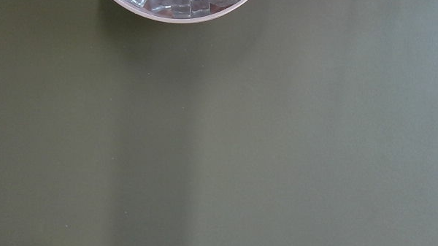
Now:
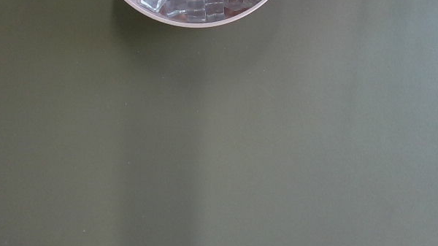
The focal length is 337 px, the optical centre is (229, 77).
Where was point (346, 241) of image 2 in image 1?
[330, 241]
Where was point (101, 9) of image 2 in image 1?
[87, 3]
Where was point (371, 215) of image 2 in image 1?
[355, 215]
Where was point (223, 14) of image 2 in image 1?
[208, 10]
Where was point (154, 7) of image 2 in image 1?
[139, 2]
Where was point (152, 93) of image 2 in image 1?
[138, 89]
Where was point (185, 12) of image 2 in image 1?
[170, 7]
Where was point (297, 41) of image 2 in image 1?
[285, 39]
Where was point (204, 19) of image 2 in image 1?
[189, 15]
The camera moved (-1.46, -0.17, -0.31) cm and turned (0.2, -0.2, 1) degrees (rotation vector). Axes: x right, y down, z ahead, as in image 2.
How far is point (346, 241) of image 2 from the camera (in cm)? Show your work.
Match in image 1: (330, 241)
Lens distortion: small
Without the rotation = (330, 241) rotated by (-0.2, 0.2, -1) degrees = (334, 241)
Parallax in x = 334 - 346 = -12 px
Pixels from centre = 334 - 229 = 105 px
Depth = (focal length * move right - pixels from centre * move ahead) / parallax = (337 * (-1.46) - 105 * (-0.31)) / (-12) = (-492.02 - (-32.55)) / (-12) = -459.47 / (-12) = 38.3 cm
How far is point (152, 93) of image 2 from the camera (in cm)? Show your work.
Match in image 1: (138, 89)
Lens distortion: small
Without the rotation = (138, 89) rotated by (-0.2, 0.2, -1) degrees = (139, 92)
Parallax in x = 139 - 152 = -13 px
Pixels from centre = 139 - 229 = -90 px
Depth = (focal length * move right - pixels from centre * move ahead) / parallax = (337 * (-1.46) - (-90) * (-0.31)) / (-13) = (-492.02 - 27.9) / (-13) = -519.92 / (-13) = 40.0 cm
